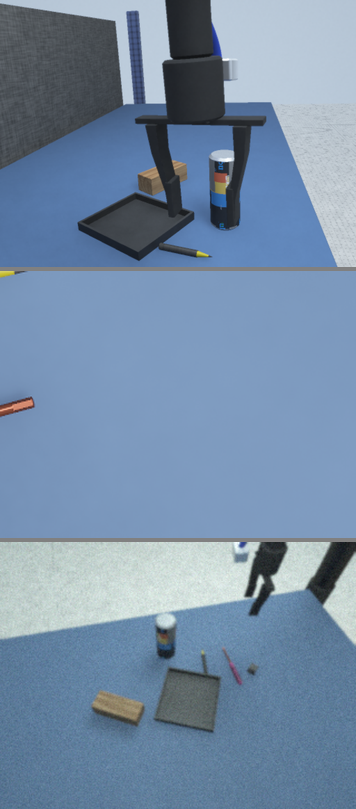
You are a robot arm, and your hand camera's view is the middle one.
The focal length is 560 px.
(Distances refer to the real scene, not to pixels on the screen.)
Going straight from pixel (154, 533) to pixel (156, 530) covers 0.1in.
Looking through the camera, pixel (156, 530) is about 11.0in away.
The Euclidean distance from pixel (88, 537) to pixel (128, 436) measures 2.2in.
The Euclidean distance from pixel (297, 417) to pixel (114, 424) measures 3.6in.
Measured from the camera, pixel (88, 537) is 10.8in away.
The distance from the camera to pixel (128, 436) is 10.8in.
